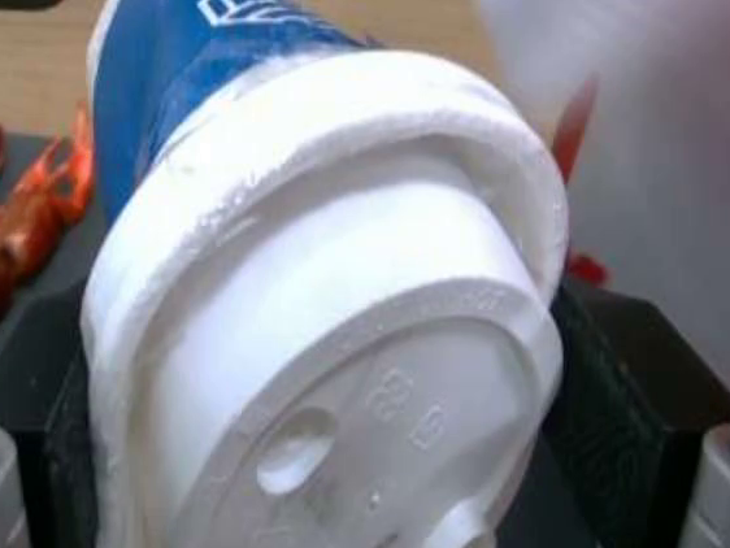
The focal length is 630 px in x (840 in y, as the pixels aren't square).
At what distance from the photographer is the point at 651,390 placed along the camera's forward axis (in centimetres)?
10.1

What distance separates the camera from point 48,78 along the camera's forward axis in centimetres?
43.7

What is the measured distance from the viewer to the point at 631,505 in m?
0.103

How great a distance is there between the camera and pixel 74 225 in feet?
1.076

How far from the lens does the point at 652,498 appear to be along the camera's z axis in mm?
99

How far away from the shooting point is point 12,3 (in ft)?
1.615

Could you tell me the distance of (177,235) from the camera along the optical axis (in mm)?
81

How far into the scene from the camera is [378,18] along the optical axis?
526 mm
